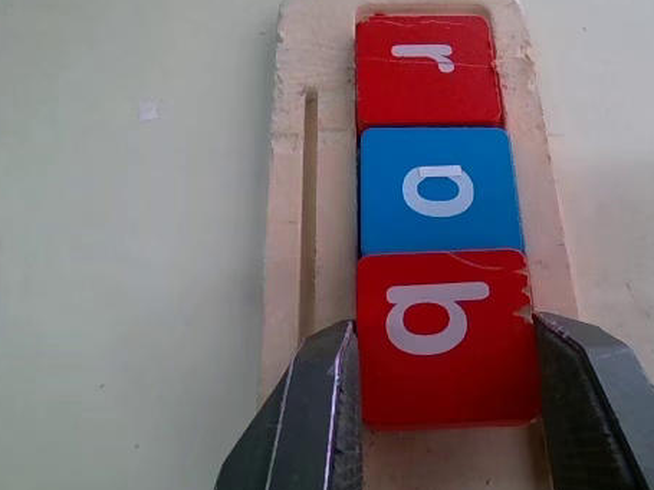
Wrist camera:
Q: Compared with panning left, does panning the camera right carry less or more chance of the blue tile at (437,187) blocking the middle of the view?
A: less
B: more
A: B
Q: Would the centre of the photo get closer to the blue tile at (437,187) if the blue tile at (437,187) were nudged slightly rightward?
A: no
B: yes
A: A
